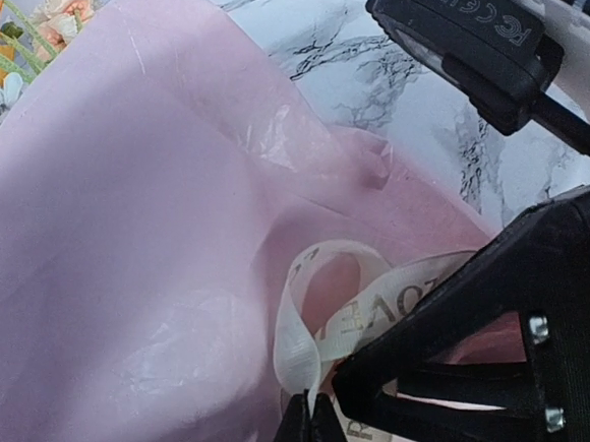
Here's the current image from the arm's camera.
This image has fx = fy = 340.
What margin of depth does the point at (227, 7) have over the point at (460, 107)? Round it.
4 centimeters
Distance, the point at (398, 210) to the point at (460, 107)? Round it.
8 centimeters
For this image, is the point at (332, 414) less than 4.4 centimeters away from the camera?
no
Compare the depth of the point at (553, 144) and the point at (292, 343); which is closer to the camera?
the point at (292, 343)
